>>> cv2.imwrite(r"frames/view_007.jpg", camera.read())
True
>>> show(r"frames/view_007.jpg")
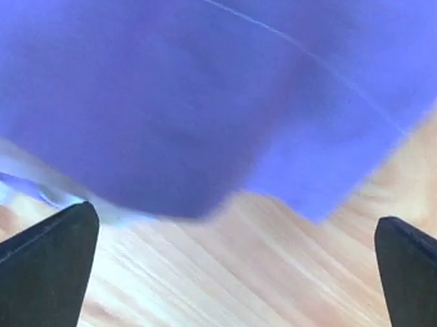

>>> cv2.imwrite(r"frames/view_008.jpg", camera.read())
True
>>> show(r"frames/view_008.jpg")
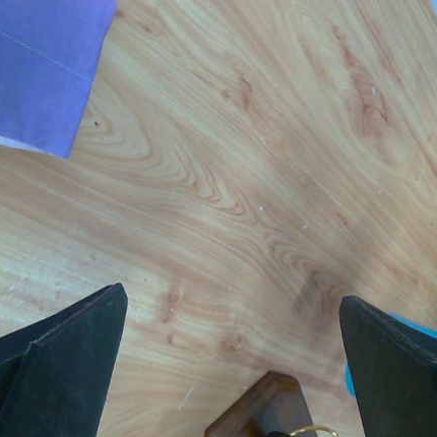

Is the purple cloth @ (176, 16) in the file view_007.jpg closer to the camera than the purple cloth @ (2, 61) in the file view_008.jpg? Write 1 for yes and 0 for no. 1
